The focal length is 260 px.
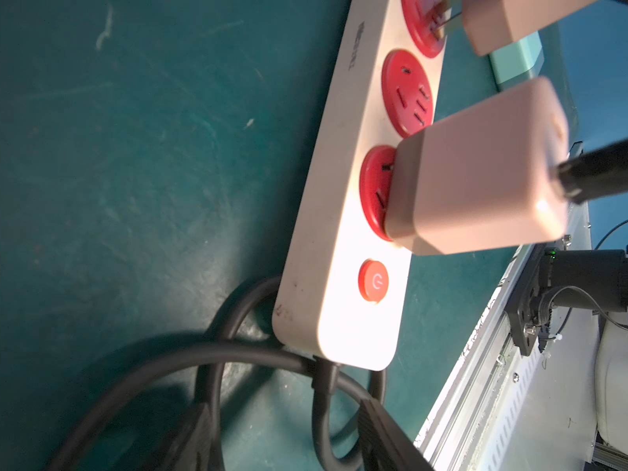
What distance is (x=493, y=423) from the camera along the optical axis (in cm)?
26.6

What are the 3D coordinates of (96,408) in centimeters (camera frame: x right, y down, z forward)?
(-6.4, 4.8, 6.8)

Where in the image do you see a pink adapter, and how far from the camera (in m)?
(484,176), 0.081 m

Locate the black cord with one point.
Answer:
(321, 408)

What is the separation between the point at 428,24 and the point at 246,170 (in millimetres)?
108

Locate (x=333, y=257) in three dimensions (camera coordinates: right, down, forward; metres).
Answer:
(0.006, 0.008, 0.093)

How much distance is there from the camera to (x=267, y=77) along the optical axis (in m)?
0.114

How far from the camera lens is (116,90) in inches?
3.11

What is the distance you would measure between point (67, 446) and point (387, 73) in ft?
0.529

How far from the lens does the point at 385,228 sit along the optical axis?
0.337 ft

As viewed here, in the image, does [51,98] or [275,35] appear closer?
[51,98]

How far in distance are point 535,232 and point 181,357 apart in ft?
0.364

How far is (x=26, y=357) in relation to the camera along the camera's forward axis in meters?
0.063

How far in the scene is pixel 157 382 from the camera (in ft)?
0.273

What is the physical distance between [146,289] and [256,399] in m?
0.064

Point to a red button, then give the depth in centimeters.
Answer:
[373, 281], 10.1 centimeters

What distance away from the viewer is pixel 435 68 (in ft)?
0.464

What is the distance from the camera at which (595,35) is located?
41.0 cm

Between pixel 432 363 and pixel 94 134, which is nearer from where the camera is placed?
pixel 94 134

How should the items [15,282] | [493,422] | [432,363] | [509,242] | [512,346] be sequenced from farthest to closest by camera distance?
[512,346] → [493,422] → [432,363] → [509,242] → [15,282]
